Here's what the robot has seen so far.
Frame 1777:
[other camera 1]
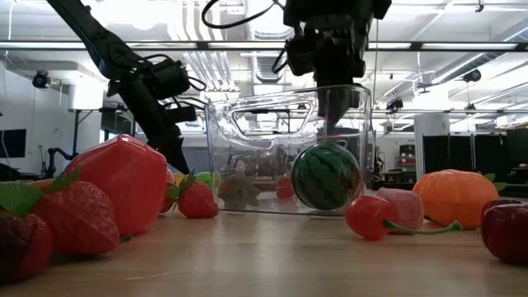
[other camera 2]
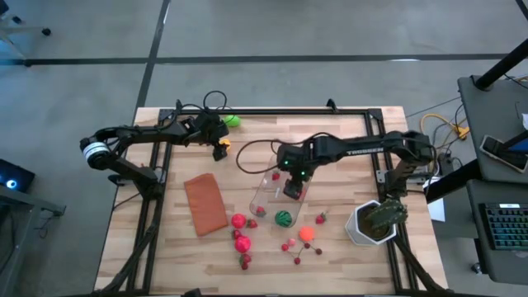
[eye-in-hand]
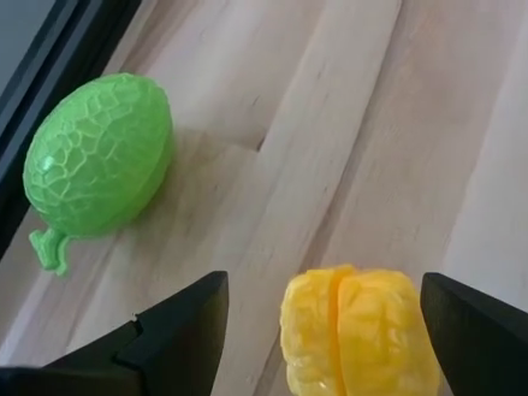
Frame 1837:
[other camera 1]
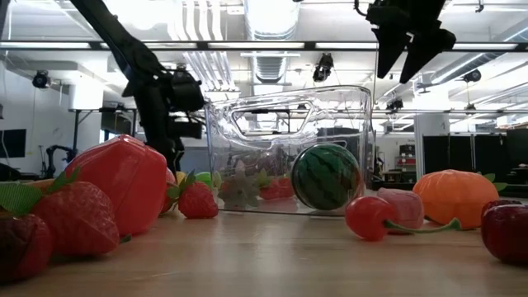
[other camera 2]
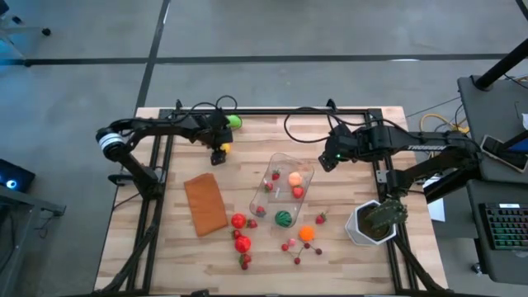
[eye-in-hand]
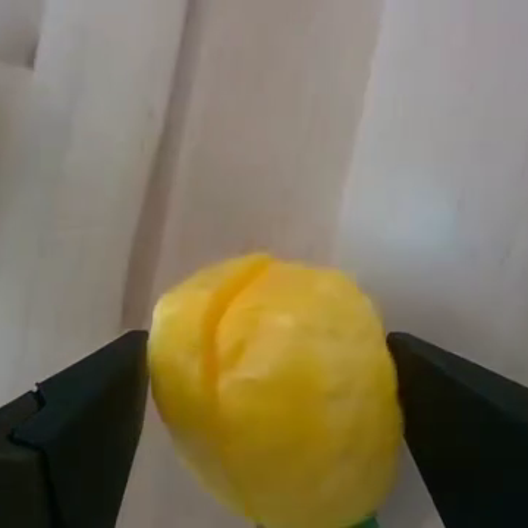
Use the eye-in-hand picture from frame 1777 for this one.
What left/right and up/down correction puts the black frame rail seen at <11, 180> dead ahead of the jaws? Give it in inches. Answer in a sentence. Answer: Jog 5.4 inches left and 0.5 inches up.
